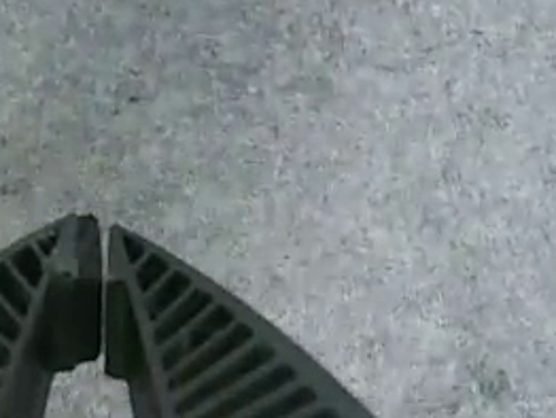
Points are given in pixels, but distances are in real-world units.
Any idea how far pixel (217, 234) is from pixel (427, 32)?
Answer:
roughly 11.9 cm
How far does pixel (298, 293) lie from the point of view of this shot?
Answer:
roughly 35.6 cm
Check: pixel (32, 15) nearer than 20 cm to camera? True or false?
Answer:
false
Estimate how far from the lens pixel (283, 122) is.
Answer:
roughly 35.7 cm
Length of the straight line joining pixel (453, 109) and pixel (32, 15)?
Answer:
roughly 16.9 cm
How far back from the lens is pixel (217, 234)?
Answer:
roughly 34.5 cm
